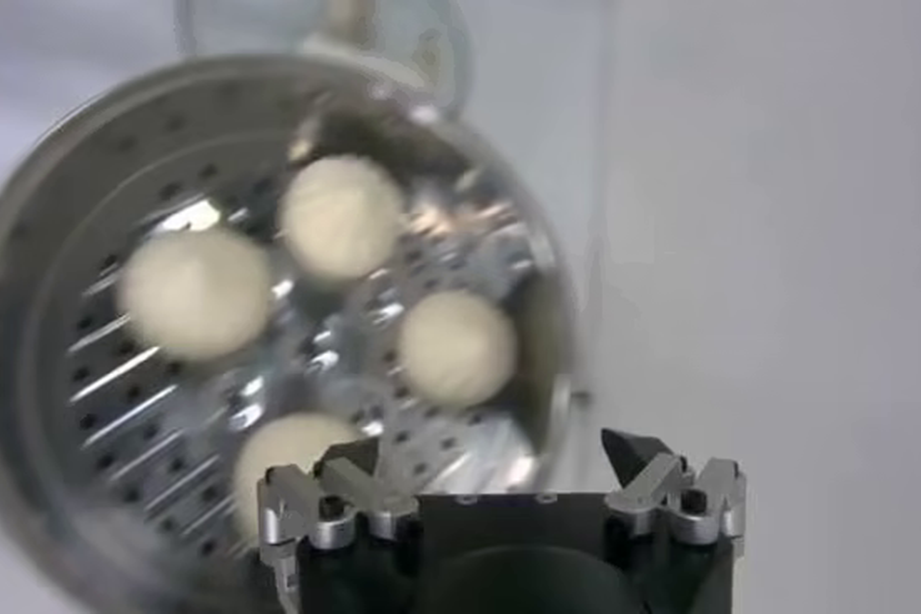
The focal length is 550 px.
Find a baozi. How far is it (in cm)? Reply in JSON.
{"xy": [456, 346], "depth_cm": 32.4}
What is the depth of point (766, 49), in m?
0.465
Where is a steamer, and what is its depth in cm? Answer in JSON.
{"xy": [35, 214], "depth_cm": 25.7}
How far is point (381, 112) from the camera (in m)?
0.332
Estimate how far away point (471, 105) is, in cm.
59.9
